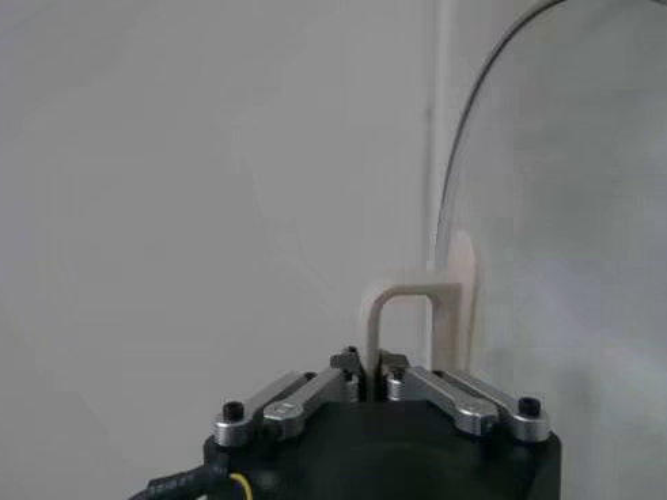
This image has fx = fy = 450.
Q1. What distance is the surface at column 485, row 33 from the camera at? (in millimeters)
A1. 373 millimeters

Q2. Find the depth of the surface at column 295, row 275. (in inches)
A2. 20.7 inches

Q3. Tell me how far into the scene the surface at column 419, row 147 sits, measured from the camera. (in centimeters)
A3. 51.8 centimeters

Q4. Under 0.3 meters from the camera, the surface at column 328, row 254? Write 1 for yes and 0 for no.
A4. 0

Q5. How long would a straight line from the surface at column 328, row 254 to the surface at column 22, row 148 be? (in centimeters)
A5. 35.0 centimeters

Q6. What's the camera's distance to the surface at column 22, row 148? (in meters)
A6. 0.484 meters

